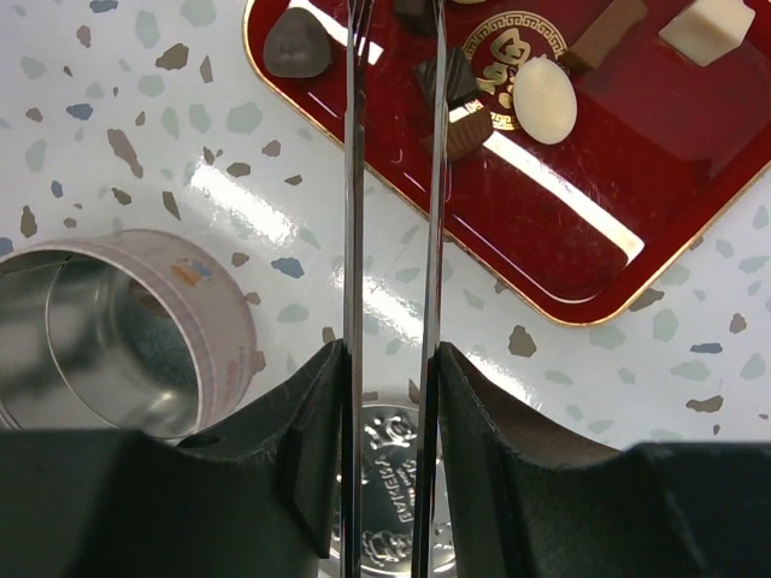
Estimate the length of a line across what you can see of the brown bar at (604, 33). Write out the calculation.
Real size ≈ 1.5 cm
Edges: (593, 22), (617, 45)
Apparent size = sqrt((617 - 593)^2 + (45 - 22)^2) = 33 px
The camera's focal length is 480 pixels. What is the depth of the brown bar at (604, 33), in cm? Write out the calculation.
Distance from the camera = focal length * real size / apparent size = 480 * 1.5 / 33 = 21.8 cm
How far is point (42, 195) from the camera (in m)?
0.283
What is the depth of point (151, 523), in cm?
3.7
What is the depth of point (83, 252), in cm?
21.7
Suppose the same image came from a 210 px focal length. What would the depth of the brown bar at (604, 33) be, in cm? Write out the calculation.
Distance from the camera = focal length * real size / apparent size = 210 * 1.5 / 33 = 9.5 cm
